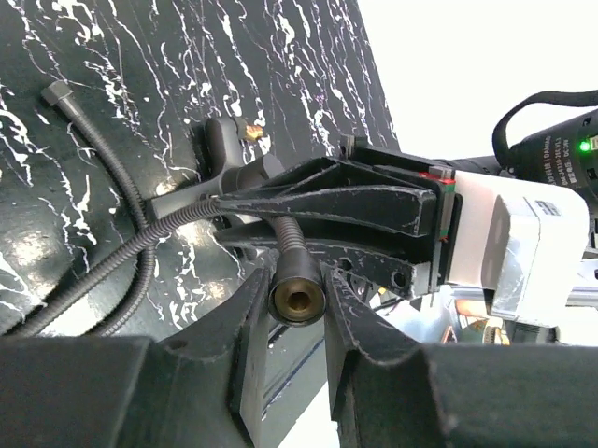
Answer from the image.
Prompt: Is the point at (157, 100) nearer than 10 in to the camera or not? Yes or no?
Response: no

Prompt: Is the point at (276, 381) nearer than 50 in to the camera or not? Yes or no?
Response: yes

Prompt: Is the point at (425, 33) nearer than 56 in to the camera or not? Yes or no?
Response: yes

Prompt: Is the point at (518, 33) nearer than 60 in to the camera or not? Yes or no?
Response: yes

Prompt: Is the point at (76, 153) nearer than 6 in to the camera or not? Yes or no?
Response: no

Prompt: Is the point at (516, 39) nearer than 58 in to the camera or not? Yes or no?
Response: yes

